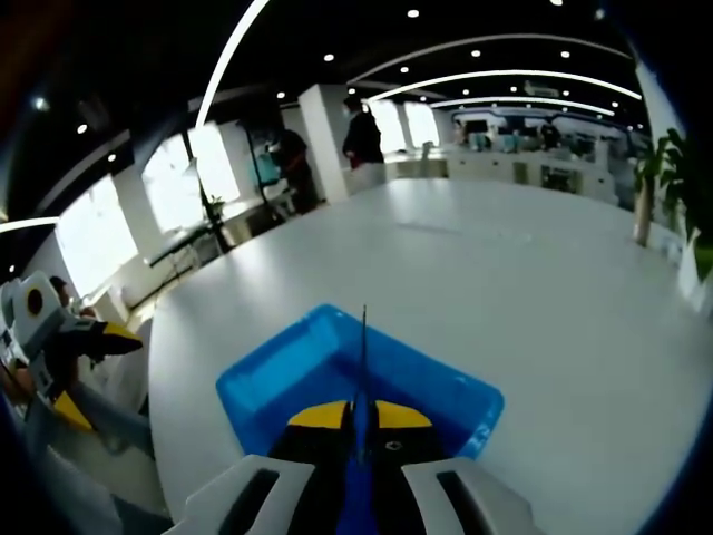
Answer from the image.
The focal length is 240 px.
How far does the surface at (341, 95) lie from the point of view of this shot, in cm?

302.8

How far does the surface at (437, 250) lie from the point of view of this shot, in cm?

37.3

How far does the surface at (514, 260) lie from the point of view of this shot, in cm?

29.7

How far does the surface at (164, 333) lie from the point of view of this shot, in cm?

34.4

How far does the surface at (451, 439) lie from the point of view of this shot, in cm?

12.7

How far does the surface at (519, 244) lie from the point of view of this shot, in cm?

33.0

